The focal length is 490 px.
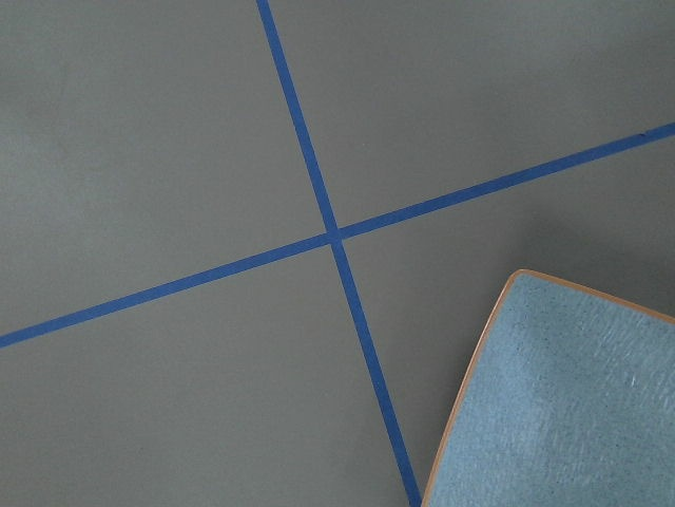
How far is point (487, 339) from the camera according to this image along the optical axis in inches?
13.45

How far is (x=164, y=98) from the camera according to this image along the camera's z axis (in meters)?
0.447

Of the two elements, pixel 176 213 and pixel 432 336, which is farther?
pixel 176 213

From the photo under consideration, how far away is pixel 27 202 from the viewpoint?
44.9cm

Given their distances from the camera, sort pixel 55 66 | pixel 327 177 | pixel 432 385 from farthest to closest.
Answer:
pixel 55 66 > pixel 327 177 > pixel 432 385

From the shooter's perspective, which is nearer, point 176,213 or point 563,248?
point 563,248

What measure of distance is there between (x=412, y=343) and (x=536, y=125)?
0.212m

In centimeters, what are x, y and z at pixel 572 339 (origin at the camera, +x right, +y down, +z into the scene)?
(16.8, 6.0, 35.0)

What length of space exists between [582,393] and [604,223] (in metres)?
0.142

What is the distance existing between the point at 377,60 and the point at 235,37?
13.2cm

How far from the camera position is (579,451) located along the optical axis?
13.63 inches

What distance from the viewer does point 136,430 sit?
41.9 cm

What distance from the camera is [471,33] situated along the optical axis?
16.84 inches

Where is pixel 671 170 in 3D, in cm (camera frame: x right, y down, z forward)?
(27.5, -7.0, 40.1)

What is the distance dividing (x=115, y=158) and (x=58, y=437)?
0.822ft

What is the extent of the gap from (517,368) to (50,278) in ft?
1.321

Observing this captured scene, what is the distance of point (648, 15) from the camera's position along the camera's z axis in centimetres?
41.5

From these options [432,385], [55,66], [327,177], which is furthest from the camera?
[55,66]

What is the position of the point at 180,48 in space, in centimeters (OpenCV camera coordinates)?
(-14.4, -19.1, 45.1)

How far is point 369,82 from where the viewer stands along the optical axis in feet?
1.416

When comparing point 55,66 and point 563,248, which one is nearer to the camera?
point 563,248

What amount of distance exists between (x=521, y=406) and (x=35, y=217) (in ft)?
1.455

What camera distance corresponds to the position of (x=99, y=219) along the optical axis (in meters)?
0.441
